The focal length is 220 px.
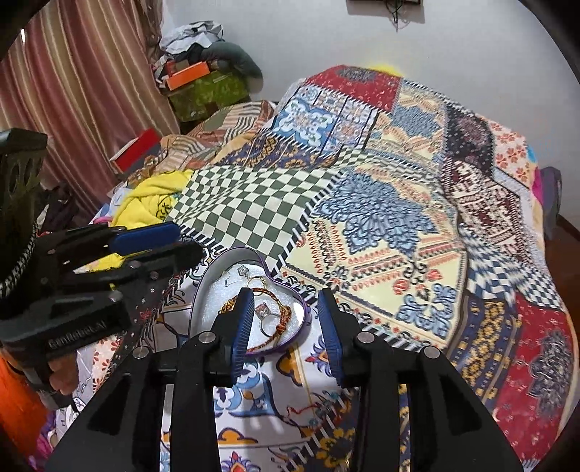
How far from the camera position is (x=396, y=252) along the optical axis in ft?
0.590

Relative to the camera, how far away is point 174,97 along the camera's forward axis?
121.7cm

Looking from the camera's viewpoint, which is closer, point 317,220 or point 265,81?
point 317,220

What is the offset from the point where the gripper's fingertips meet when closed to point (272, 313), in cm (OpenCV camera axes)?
(-1.0, 2.2, 4.4)

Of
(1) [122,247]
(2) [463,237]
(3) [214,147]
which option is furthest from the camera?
(3) [214,147]

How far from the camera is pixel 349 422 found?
129 millimetres

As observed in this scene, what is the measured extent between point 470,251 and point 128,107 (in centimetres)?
192.4

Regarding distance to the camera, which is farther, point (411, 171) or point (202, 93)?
point (202, 93)

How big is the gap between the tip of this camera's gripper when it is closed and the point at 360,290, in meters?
0.077

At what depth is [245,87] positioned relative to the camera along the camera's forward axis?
1.382 m

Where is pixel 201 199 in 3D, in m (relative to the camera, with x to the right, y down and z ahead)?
(-0.127, -0.063, 0.327)

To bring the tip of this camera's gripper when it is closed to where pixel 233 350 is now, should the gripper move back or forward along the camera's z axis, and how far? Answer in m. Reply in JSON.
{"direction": "back", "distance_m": 0.054}

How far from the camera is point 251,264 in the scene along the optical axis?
0.198 metres

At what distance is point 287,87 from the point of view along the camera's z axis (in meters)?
1.282

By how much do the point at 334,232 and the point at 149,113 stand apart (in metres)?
1.761

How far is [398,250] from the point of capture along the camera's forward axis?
0.592ft

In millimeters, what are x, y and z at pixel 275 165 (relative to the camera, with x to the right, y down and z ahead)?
(-14, -141, 410)

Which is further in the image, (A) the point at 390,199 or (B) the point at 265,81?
(B) the point at 265,81

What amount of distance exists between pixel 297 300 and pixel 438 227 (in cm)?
16.8

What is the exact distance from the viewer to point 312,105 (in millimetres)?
450

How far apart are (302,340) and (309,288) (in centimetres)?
4.7

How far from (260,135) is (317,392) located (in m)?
0.450

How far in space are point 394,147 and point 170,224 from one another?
423mm

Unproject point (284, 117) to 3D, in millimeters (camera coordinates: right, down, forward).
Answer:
(2, -266, 435)

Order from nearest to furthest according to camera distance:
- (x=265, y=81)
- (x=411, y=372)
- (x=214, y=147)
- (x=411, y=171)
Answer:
(x=411, y=372)
(x=411, y=171)
(x=214, y=147)
(x=265, y=81)

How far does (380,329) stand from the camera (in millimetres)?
153

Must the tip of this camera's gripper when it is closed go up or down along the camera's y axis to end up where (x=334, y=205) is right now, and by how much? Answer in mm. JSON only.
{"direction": "up", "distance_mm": 71}
